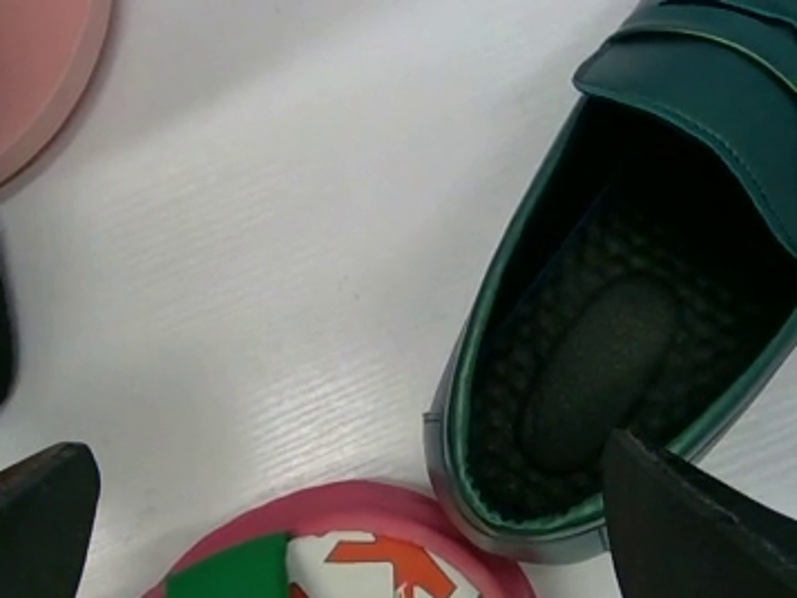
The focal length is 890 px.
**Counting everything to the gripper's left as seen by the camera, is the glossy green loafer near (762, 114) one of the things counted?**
No.

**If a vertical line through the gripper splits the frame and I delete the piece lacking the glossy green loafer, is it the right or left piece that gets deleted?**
Left.

